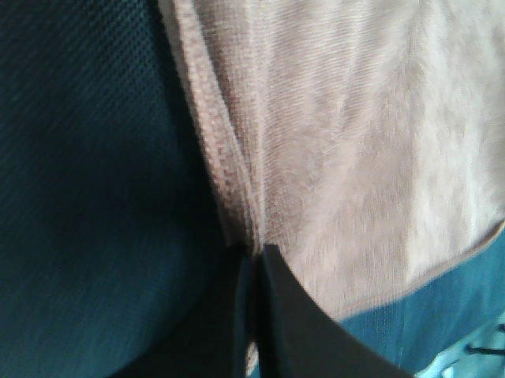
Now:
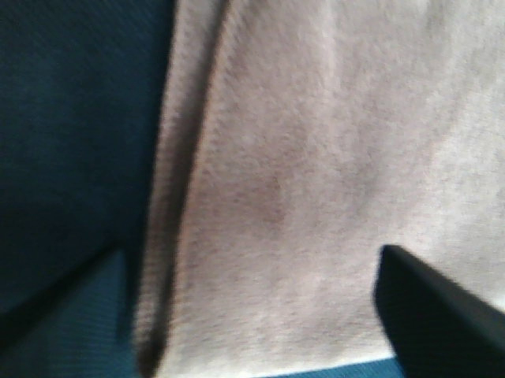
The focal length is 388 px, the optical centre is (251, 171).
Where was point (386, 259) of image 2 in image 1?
on the gripper
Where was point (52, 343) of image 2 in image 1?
on the gripper
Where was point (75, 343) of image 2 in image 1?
on the gripper
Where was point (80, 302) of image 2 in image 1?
on the gripper
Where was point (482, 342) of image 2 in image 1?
on the gripper
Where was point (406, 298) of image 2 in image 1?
on the gripper
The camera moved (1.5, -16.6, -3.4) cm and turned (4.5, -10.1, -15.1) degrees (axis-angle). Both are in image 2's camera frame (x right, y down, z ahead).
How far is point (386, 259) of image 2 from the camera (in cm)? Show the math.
Same point in image 1: it moves with the camera, so can't triangulate
Depth by eye: about 11.3 cm
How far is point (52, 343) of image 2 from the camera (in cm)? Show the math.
Same point in image 1: it moves with the camera, so can't triangulate
Depth by eye: about 7.8 cm
